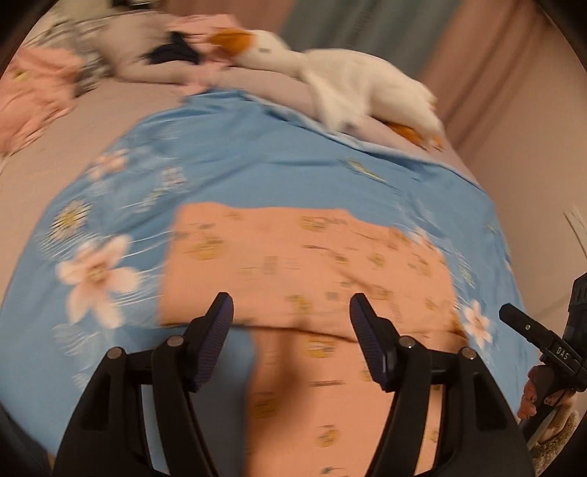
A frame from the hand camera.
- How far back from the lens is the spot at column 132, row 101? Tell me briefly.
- I'd say 35.0 centimeters.
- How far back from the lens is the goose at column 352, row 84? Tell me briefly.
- I'd say 48.2 centimeters.
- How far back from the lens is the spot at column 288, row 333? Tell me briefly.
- I'd say 20.1 centimeters.
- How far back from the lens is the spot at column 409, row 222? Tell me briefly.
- I'd say 41.7 centimeters.
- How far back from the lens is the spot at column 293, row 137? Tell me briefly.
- I'd say 43.7 centimeters.
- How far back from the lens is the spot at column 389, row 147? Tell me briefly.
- I'd say 53.0 centimeters.
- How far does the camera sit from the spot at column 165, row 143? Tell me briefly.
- Estimated at 28.7 centimeters.
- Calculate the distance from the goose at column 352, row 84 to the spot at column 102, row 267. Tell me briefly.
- roughly 64.5 centimeters
